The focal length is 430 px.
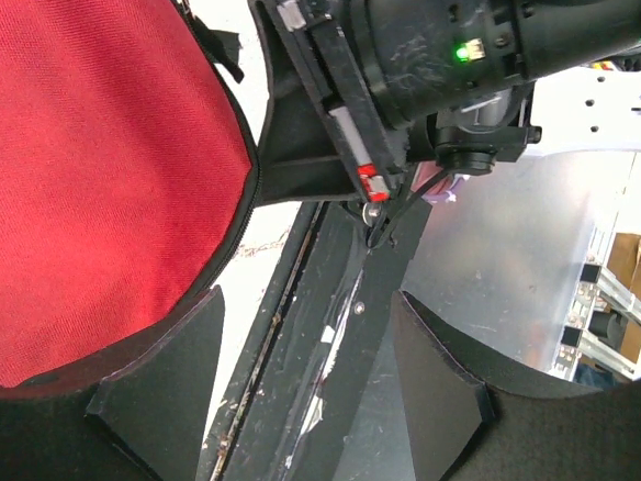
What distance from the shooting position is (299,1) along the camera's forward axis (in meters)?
0.145

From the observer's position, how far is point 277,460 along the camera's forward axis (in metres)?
0.399

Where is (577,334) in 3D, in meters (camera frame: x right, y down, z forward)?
(0.413, 0.151, 0.677)

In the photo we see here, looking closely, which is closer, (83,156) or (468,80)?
(468,80)

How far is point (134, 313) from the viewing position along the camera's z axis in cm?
22.8

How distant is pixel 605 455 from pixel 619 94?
13.36 inches

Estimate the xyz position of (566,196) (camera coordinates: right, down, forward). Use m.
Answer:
(0.380, -0.069, 0.653)

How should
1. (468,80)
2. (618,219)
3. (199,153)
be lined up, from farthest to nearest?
1. (618,219)
2. (199,153)
3. (468,80)

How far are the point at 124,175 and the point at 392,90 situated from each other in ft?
0.461

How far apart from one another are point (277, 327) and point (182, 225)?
7.07 inches

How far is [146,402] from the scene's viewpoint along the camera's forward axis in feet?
0.276

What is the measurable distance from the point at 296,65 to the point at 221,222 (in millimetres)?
105

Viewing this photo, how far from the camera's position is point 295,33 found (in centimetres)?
16.5

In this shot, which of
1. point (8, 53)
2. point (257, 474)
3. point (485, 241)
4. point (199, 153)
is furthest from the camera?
point (485, 241)

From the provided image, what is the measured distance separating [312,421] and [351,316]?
108mm

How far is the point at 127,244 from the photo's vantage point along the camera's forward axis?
0.225m

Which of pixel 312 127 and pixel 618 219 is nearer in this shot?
pixel 312 127

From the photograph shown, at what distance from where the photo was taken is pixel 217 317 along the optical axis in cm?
13.9

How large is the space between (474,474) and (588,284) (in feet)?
2.488

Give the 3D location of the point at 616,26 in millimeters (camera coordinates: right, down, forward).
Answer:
(100, -72, 143)

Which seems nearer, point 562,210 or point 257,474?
point 257,474

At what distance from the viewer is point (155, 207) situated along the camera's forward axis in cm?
23.0

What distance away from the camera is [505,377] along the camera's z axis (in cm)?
7.4
